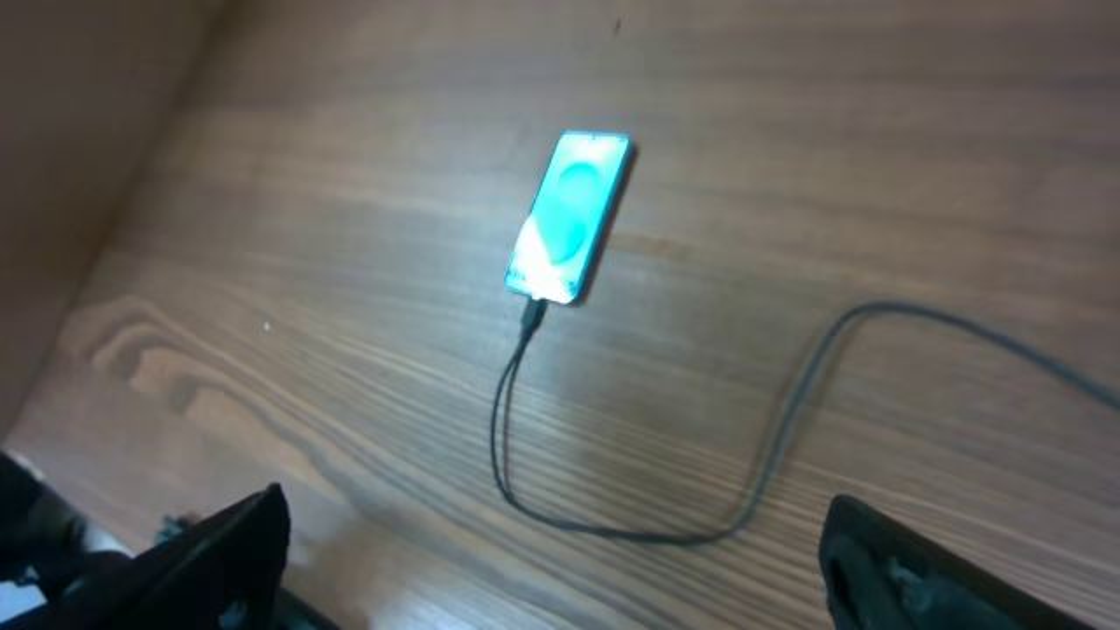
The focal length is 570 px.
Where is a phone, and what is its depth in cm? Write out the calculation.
Position in the image: (578, 193)
Endpoints: (539, 298), (598, 133)
Apparent span = √((598 − 539)² + (298 − 133)²) = 175 px
Real span ≈ 14.8 cm
Depth = focal length × real span ÷ apparent span = 570 × 14.8 ÷ 175 = 48.2 cm
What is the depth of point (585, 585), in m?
0.375
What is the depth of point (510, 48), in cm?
56.3
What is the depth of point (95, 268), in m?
0.770
